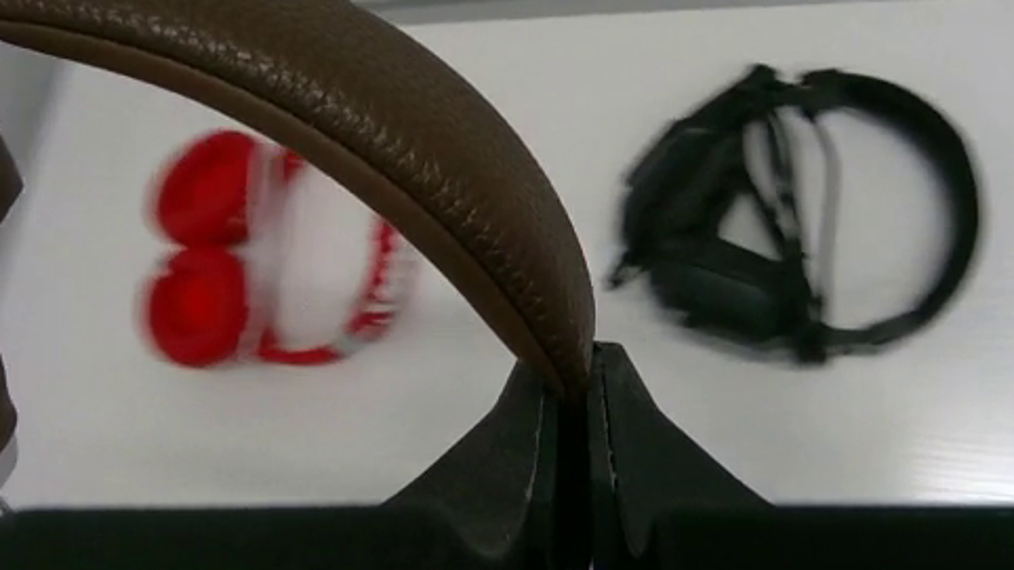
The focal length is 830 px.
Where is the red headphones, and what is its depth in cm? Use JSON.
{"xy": [221, 190], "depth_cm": 57.8}
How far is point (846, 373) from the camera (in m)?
0.457
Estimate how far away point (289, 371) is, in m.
0.574
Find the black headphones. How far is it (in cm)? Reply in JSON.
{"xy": [745, 295], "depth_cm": 41.3}
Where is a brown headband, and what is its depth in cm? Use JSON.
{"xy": [230, 32], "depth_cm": 9.4}
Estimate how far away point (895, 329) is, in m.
0.412
